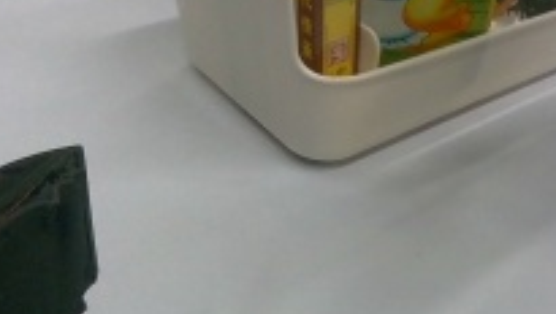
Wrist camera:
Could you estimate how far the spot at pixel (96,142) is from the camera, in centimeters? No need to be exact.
28

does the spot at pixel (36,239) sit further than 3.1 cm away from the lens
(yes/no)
yes

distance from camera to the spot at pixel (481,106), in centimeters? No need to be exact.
31

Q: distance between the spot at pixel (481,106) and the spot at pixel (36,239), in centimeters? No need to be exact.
27

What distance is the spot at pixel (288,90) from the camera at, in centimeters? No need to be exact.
24

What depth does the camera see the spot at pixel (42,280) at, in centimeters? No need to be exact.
8

